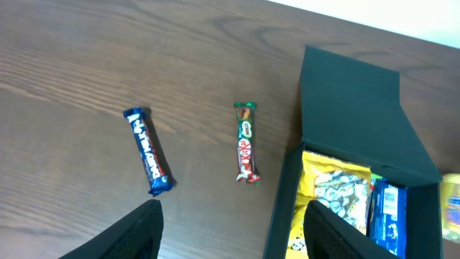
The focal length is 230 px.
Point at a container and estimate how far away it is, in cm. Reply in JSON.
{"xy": [345, 123], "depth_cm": 36.4}
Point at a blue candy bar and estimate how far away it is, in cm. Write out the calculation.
Location: (149, 150)
Edges: (129, 108), (162, 191)
Span in pixels = √((162 − 129)² + (191 − 108)²) = 89 px
Real span ≈ 14.1 cm
Distance = focal length × real span / span in pixels = 230 × 14.1 / 89 = 36.4 cm
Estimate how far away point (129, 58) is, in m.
0.431
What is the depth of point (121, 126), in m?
0.384
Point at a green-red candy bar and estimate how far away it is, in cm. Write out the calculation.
Location: (245, 141)
Edges: (245, 102), (248, 182)
Span in pixels = √((248 − 245)² + (182 − 102)²) = 80 px
Real span ≈ 13.0 cm
Distance = focal length × real span / span in pixels = 230 × 13.0 / 80 = 37.4 cm
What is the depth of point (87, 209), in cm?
33.7
